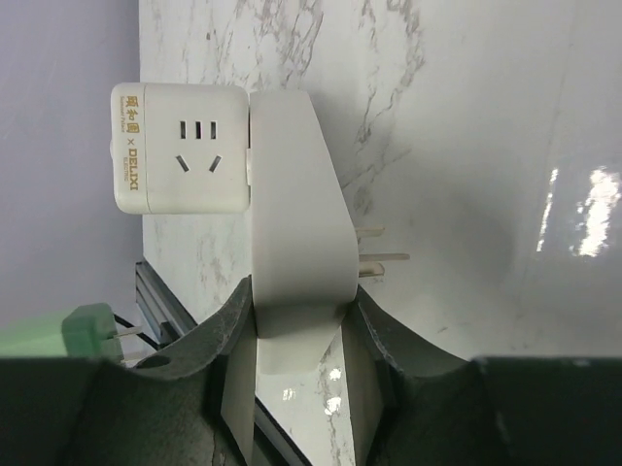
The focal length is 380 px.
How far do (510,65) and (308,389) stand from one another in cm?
19.7

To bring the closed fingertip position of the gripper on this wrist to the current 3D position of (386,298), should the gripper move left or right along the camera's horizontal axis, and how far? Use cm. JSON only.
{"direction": "right", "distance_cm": 3.7}

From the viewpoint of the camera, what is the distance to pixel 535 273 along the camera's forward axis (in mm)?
117

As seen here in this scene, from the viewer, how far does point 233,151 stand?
0.530 feet

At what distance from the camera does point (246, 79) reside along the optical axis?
27.2 cm

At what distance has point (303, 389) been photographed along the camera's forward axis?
235mm

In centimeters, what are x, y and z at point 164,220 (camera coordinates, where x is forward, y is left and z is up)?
(49.0, 18.7, 1.7)

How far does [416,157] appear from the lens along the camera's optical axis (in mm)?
153

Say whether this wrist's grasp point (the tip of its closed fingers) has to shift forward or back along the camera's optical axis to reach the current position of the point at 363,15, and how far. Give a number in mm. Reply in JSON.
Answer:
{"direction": "forward", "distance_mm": 23}

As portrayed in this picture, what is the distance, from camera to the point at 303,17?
210 millimetres

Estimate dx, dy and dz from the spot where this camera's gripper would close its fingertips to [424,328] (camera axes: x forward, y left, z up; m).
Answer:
(0.006, -0.049, -0.018)

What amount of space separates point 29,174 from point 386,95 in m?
0.59

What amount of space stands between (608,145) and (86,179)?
2.172 ft

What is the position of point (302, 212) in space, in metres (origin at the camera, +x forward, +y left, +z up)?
(0.116, 0.002, 0.007)

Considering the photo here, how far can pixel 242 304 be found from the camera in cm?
11.2

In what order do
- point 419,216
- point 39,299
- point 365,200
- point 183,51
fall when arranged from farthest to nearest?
point 39,299 > point 183,51 > point 365,200 > point 419,216

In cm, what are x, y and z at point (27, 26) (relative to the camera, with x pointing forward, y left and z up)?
(51.4, 38.4, 28.3)

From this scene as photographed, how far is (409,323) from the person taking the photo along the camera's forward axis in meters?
0.16

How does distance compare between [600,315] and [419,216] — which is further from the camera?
[419,216]

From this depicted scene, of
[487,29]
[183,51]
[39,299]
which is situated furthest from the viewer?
[39,299]

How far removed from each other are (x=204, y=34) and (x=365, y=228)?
0.27 metres

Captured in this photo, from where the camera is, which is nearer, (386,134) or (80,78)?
(386,134)

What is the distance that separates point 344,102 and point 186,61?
0.864ft

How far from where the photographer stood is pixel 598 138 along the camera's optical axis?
10.2 cm

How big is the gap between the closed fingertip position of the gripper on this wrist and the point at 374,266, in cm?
3.4

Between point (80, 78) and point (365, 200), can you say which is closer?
point (365, 200)

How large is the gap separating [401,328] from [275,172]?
0.07 meters
